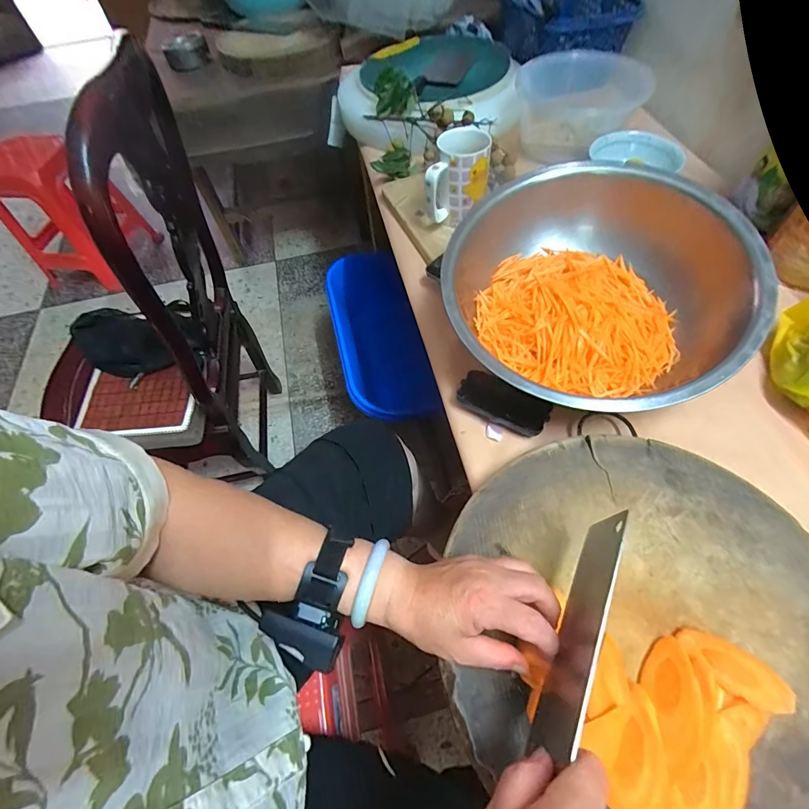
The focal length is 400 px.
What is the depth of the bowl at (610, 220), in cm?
48.4
